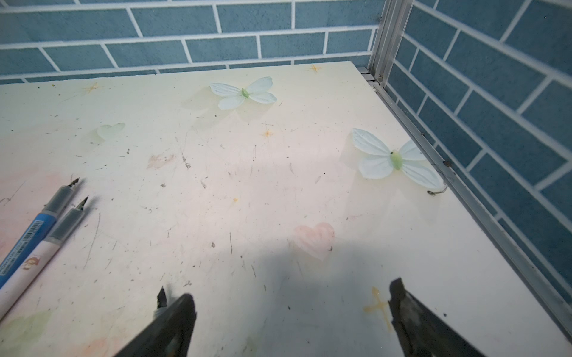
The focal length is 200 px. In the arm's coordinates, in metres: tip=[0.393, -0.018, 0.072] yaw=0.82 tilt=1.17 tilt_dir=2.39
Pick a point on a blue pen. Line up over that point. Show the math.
Blue pen: pixel (62, 196)
Where the gripper would land: (289, 324)
Offset right in the picture ≈ -0.218 m
Offset up in the picture ≈ 0.099 m
Picture right, in the arm's axes = (cos(yaw), sin(yaw)) = (cos(0.82), sin(0.82)) = (0.682, 0.731)
Picture up, in the arm's axes = (-sin(yaw), cos(yaw)) = (-0.731, 0.682)
Move = offset right × picture right + offset up × picture up = -0.218 × (0.682, 0.731) + 0.099 × (-0.731, 0.682) = (-0.221, -0.092) m
New position = tip + move = (0.393, -0.018) + (-0.221, -0.092) = (0.172, -0.110) m
Distance to move = √((-0.221)² + (-0.092)²) = 0.239 m
Already lined up (within 0.02 m)? 0.239 ≥ 0.02, so no
